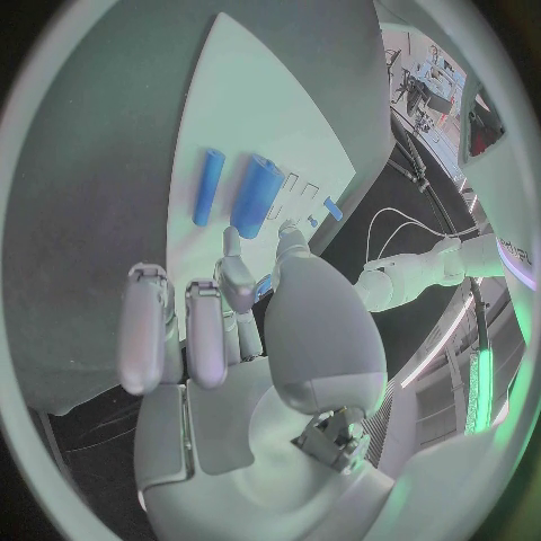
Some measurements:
From where this photo was taken, how far away is pixel (170, 153)?
7.9 centimeters

Is pixel (291, 174) farther from the camera than pixel (300, 117)? Write 1 for yes and 0 for no.
1

What's the distance from my viewpoint to pixel (179, 144)?
7.7 centimeters

